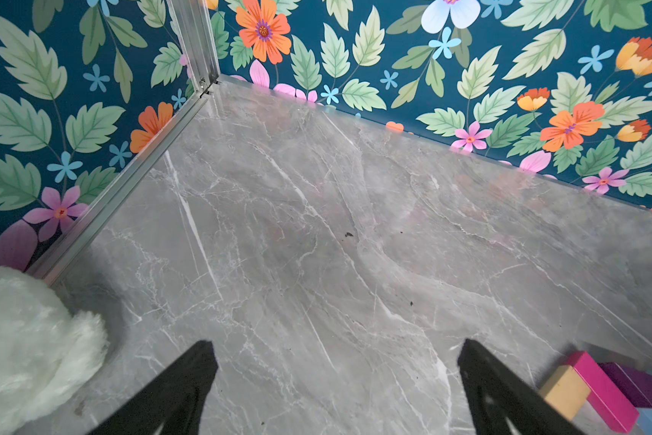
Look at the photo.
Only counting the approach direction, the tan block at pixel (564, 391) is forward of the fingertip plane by 8.6 cm.
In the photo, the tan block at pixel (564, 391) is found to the right of the gripper.
